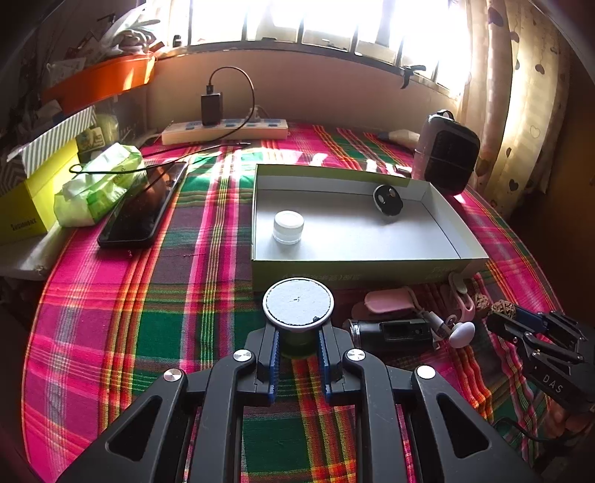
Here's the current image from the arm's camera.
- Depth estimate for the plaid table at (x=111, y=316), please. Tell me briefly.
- Looks like 5.3 inches.
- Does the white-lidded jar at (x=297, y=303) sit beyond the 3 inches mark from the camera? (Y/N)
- Y
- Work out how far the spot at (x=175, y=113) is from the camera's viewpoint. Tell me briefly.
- I'd say 17.6 inches.
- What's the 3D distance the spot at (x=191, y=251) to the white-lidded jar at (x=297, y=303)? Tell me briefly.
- I'd say 5.1 inches.
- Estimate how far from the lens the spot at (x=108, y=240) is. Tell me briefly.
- That's 6.8 inches.
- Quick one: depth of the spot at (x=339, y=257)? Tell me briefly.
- Somewhere near 8.0 inches.
